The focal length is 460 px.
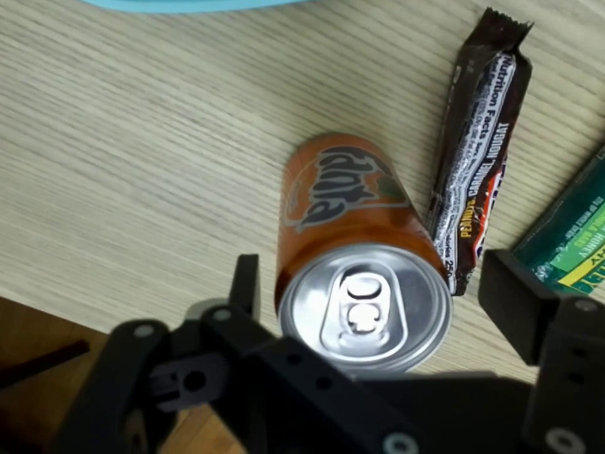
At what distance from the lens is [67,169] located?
0.231m

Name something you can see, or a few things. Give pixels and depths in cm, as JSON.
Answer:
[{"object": "dark candy bar", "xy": [477, 157], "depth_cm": 20.3}, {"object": "green granola bar", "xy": [602, 227], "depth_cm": 22.1}, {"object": "orange Fanta can", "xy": [345, 189], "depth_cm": 16.6}]

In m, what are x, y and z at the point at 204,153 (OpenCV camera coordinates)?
(-0.049, -0.036, 0.227)

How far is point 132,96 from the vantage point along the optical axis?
214 millimetres

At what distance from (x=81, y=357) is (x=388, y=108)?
1.267 meters

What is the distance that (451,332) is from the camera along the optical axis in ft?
0.925

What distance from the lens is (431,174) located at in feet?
0.755

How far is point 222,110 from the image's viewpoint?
8.56 inches

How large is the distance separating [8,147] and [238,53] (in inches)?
4.94

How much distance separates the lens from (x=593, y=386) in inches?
3.48

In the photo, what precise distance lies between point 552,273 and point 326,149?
131 millimetres

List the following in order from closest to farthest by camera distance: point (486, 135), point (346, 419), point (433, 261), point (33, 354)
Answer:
point (346, 419)
point (433, 261)
point (486, 135)
point (33, 354)

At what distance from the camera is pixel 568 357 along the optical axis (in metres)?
0.097

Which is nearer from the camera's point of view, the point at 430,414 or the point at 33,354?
the point at 430,414

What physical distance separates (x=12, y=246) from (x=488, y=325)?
10.92 inches

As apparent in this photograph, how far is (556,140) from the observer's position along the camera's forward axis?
0.226 m

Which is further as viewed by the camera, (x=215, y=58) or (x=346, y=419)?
(x=215, y=58)

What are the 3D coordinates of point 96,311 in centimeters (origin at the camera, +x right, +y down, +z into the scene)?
(-12.4, 5.1, 27.3)
